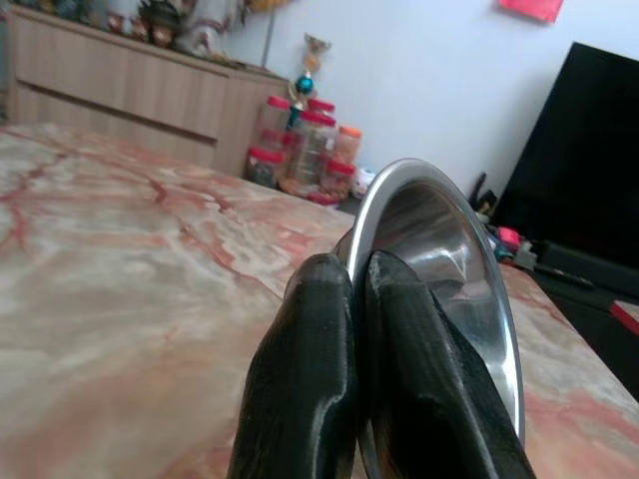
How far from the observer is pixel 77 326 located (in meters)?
0.276

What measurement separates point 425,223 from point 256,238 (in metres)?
0.358

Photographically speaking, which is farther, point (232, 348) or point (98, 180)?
point (98, 180)

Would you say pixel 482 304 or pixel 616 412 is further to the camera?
pixel 616 412

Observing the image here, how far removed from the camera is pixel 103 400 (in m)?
0.227

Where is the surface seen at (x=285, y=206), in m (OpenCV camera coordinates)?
(-0.063, -0.051, 0.656)

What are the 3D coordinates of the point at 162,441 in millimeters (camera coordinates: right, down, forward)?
(-86, 108, 214)

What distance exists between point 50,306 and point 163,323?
0.253 ft

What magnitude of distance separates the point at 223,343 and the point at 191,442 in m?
0.089

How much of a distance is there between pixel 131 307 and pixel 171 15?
1026 mm

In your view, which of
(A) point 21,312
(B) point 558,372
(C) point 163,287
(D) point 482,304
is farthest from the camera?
(B) point 558,372

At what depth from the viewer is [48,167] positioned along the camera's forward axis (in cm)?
52.5

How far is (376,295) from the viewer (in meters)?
0.077

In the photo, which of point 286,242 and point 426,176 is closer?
point 426,176

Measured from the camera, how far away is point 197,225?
0.489m

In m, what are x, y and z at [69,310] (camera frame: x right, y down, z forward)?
(-0.183, 0.052, 0.288)

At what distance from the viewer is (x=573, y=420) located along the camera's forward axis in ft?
1.110

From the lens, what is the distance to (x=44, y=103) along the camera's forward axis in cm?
103.7

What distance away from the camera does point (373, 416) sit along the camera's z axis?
0.068m

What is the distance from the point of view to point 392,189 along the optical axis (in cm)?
11.4

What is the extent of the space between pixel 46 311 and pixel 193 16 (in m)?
1.188

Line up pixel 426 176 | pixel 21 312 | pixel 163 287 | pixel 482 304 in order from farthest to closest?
pixel 163 287, pixel 21 312, pixel 482 304, pixel 426 176

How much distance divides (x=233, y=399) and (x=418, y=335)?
221 millimetres
